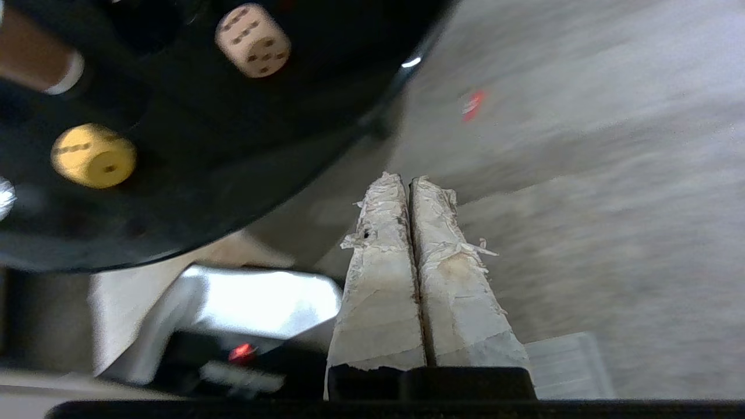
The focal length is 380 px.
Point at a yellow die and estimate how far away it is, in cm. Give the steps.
Position in the image: (93, 155)
Opposite edges: (80, 183), (108, 128)
Size in pixels = sqrt((108 - 80)**2 + (183 - 128)**2) = 62 px
Actual size ~ 6.5 cm
Distance = focal length * actual size / size in pixels = 380 * 6.5 / 62 = 39.8 cm
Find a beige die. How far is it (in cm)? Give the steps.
Position in the image: (253, 39)
Opposite edges: (231, 61), (275, 22)
Size in pixels = sqrt((275 - 231)**2 + (61 - 22)**2) = 59 px
Actual size ~ 5.7 cm
Distance = focal length * actual size / size in pixels = 380 * 5.7 / 59 = 36.7 cm
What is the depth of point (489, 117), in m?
0.76
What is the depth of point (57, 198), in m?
0.46
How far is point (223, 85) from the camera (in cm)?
41.6
